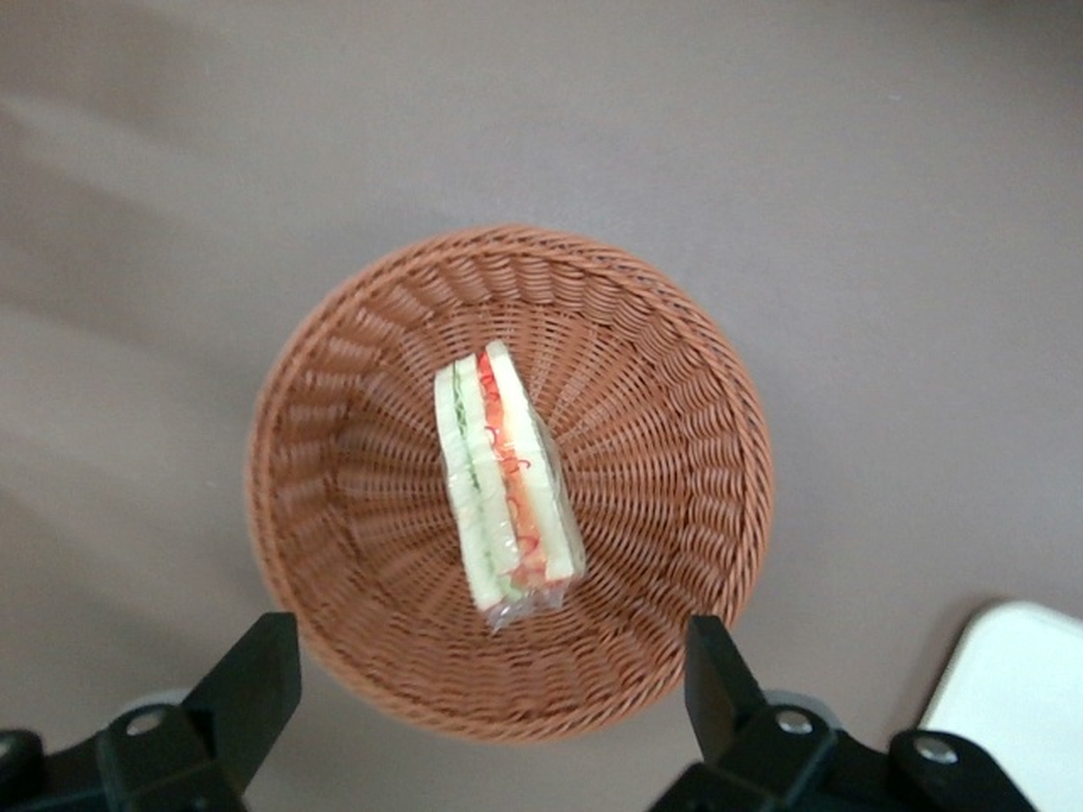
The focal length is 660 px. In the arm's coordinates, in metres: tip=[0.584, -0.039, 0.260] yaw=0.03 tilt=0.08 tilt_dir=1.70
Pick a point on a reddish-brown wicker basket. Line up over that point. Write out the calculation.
Reddish-brown wicker basket: pixel (677, 440)
Going straight down, the gripper lands at: (521, 501)
Offset right in the picture ≈ 0.092 m
Offset up in the picture ≈ 0.016 m
Picture right, in the arm's axes = (cos(yaw), sin(yaw)) = (cos(0.03), sin(0.03)) = (1.000, 0.030)
Picture up, in the arm's axes = (-sin(yaw), cos(yaw)) = (-0.030, 1.000)
Move = offset right × picture right + offset up × picture up = 0.092 × (1.000, 0.030) + 0.016 × (-0.030, 1.000) = (0.092, 0.019) m
New position = tip + move = (0.584, -0.039) + (0.092, 0.019) = (0.676, -0.020) m
Length of the move = √(0.092² + 0.019²) = 0.094 m
Lined up already (within 0.02 m)? 0.094 ≥ 0.02, so no
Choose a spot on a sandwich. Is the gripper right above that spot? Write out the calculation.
Sandwich: pixel (501, 484)
Going straight down, the gripper lands at: (521, 501)
Offset right in the picture ≈ -0.009 m
Offset up in the picture ≈ 0.007 m
Picture right, in the arm's axes = (cos(yaw), sin(yaw)) = (cos(0.03), sin(0.03)) = (1.000, 0.030)
Picture up, in the arm's axes = (-sin(yaw), cos(yaw)) = (-0.030, 1.000)
Move = offset right × picture right + offset up × picture up = -0.009 × (1.000, 0.030) + 0.007 × (-0.030, 1.000) = (-0.009, 0.007) m
New position = tip + move = (0.584, -0.039) + (-0.009, 0.007) = (0.575, -0.032) m
Length of the move = √((-0.009)² + 0.007²) = 0.011 m
Lined up (within 0.02 m)? 0.011 < 0.02, so yes
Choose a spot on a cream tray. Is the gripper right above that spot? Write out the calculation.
Cream tray: pixel (1016, 694)
Going straight down, the gripper lands at: (521, 501)
Offset right in the picture ≈ 0.319 m
Offset up in the picture ≈ -0.157 m
Picture right, in the arm's axes = (cos(yaw), sin(yaw)) = (cos(0.03), sin(0.03)) = (1.000, 0.030)
Picture up, in the arm's axes = (-sin(yaw), cos(yaw)) = (-0.030, 1.000)
Move = offset right × picture right + offset up × picture up = 0.319 × (1.000, 0.030) + (-0.157) × (-0.030, 1.000) = (0.324, -0.147) m
New position = tip + move = (0.584, -0.039) + (0.324, -0.147) = (0.908, -0.186) m
Length of the move = √(0.324² + (-0.147)²) = 0.356 m
Lined up (within 0.02 m)? 0.356 ≥ 0.02, so no
